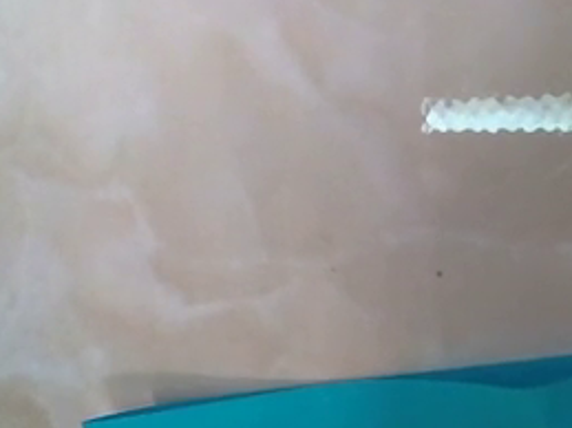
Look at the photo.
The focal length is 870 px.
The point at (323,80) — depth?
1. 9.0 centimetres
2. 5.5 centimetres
1
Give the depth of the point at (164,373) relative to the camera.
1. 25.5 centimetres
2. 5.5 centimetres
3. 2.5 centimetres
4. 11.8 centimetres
4
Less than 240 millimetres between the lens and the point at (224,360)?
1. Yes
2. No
1
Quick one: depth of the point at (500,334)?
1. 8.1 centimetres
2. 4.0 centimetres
1
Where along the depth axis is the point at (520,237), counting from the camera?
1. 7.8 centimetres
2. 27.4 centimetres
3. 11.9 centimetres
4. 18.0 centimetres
1
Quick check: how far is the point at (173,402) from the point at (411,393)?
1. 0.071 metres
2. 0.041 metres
2
